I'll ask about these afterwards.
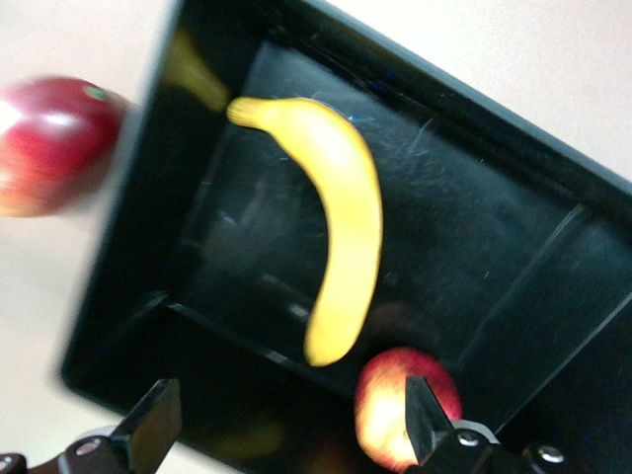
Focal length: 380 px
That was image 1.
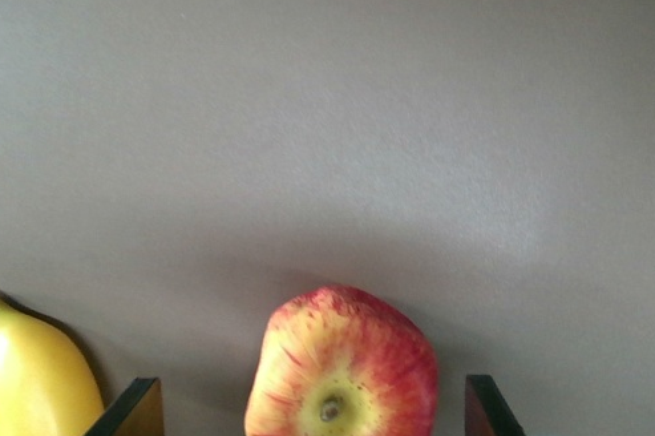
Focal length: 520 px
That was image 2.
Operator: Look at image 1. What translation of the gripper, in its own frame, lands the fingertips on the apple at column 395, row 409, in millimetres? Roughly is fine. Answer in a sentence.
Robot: Move 60 millimeters to the right, 56 millimeters down and 82 millimeters forward.
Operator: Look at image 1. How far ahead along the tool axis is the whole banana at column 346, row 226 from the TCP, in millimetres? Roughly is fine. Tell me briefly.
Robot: Something like 72 millimeters.
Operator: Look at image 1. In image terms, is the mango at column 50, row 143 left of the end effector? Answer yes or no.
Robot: Yes.
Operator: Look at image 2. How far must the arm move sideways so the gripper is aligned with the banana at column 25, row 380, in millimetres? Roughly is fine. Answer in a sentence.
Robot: It's 117 millimeters to the left.
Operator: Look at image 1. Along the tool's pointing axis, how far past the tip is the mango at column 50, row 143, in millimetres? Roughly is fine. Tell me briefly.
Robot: Close to 64 millimeters.
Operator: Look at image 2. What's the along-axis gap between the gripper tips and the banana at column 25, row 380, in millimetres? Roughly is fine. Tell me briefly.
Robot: 36 millimeters forward.
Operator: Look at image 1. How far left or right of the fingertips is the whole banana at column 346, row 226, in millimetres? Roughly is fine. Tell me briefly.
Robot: Estimate: 26 millimeters to the right.
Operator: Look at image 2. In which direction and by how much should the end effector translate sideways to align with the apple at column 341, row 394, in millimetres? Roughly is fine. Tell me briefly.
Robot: Estimate: 8 millimeters to the right.
